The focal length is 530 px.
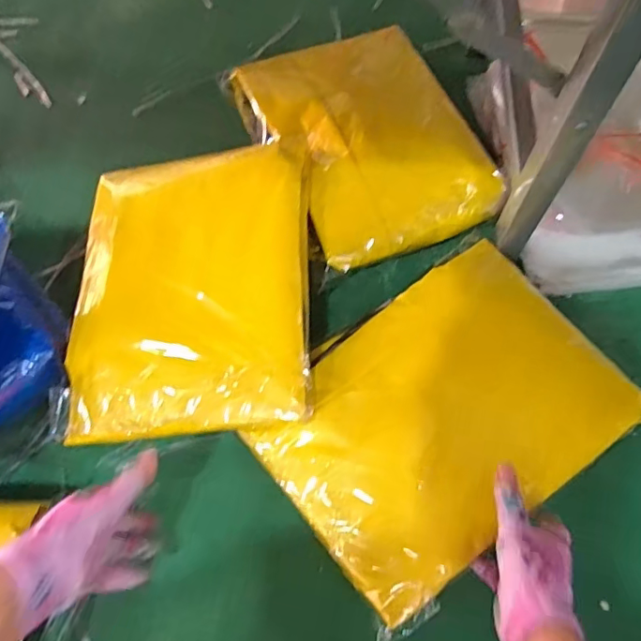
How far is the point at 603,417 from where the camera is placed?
19.57 inches

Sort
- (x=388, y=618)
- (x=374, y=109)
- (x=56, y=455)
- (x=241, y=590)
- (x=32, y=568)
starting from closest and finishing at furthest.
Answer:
(x=32, y=568) < (x=388, y=618) < (x=241, y=590) < (x=56, y=455) < (x=374, y=109)

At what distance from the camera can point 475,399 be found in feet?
1.58

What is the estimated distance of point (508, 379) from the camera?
0.49 meters

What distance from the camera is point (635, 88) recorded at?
2.285 ft

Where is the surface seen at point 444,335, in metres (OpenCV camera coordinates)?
(0.119, 0.015, 0.511)

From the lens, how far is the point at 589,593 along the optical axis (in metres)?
0.50

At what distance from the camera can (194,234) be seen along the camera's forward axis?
546 mm

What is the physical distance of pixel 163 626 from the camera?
497 millimetres

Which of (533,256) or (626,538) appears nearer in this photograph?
(626,538)

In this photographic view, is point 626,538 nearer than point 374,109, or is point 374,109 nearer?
point 626,538

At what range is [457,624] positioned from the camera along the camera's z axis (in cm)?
49.5

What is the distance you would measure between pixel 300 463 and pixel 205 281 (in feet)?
0.65

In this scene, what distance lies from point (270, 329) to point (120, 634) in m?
0.32

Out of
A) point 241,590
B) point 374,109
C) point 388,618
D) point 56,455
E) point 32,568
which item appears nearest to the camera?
point 32,568

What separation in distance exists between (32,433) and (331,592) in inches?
14.20

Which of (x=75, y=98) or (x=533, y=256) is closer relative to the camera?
(x=533, y=256)

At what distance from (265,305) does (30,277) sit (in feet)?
1.03

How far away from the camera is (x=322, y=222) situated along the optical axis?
0.59 meters

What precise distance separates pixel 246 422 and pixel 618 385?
35.4 centimetres

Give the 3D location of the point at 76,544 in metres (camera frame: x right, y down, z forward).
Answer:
(-0.168, 0.154, 0.367)

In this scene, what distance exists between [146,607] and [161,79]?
0.69 meters

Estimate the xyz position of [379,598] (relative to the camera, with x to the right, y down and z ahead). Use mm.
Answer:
(50, 236, 453)
